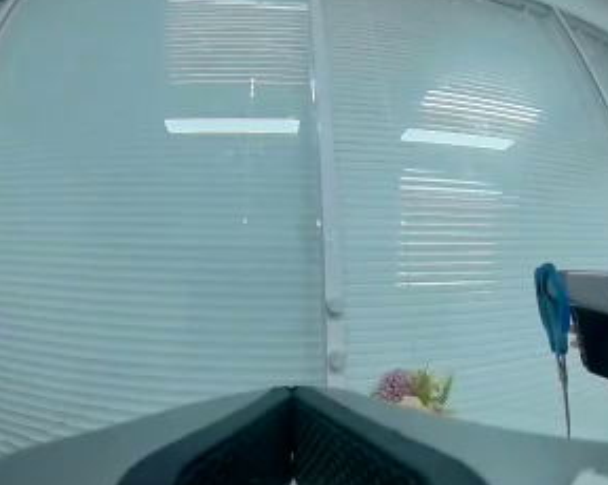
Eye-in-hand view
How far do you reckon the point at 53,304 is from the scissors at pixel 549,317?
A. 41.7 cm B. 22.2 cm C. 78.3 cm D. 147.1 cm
C
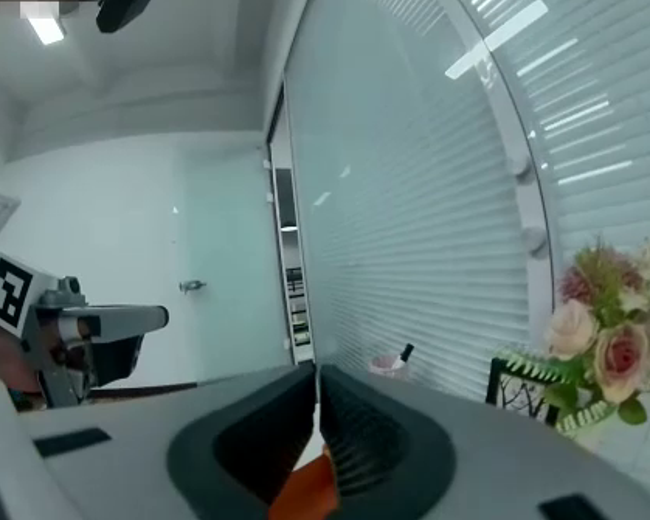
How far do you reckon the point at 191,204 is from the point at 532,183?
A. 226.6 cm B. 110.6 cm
A
